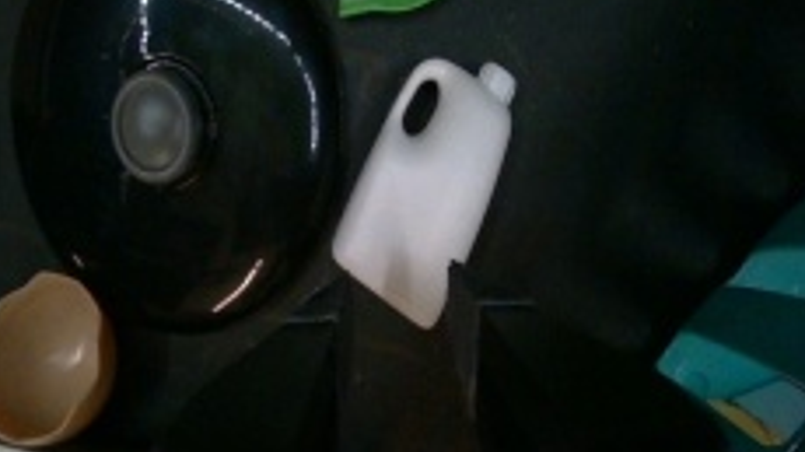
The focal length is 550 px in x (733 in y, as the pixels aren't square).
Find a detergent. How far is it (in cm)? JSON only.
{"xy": [425, 176], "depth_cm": 18.0}
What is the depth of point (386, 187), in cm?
18.1
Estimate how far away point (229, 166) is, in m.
0.19
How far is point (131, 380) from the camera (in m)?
0.21
